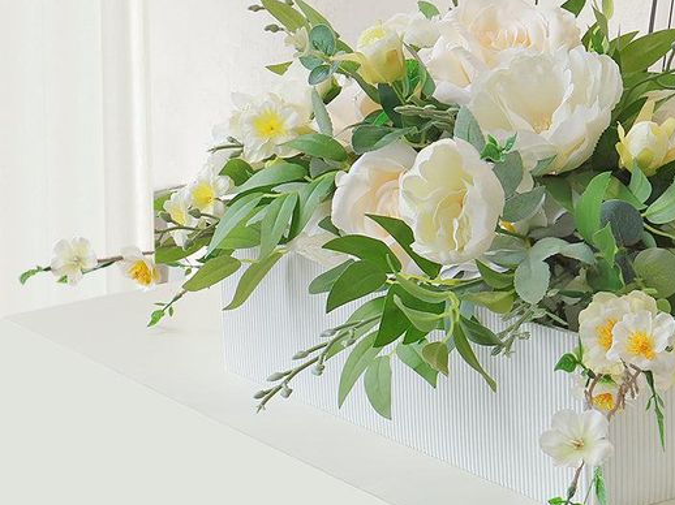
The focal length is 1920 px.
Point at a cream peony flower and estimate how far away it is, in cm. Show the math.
Position in the image: (491, 39)
Edge pixels: (425, 64), (566, 11)
Size in the image = sqrt((566 - 425)^2 + (64 - 11)^2) = 151 px
Physical size ≈ 10.4 cm
Depth = focal length * physical size / size in the image = 1920 * 10.4 / 151 = 132.2 cm
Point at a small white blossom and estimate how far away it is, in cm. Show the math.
Position in the image: (577, 439)
Edge pixels: (540, 443), (607, 435)
Size in the image = sqrt((607 - 540)^2 + (443 - 435)^2) = 67 px
Physical size ≈ 4.2 cm
Depth = focal length * physical size / size in the image = 1920 * 4.2 / 67 = 120.4 cm
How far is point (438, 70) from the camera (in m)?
1.316
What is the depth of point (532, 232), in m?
1.269
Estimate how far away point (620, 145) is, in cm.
126.6
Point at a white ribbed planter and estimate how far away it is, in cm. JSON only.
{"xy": [489, 415], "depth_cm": 132.4}
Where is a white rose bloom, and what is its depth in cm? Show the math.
Position in the image: (549, 104)
Edge pixels: (469, 108), (619, 98)
Size in the image = sqrt((619 - 469)^2 + (108 - 98)^2) = 150 px
Physical size ≈ 9.8 cm
Depth = focal length * physical size / size in the image = 1920 * 9.8 / 150 = 125.4 cm
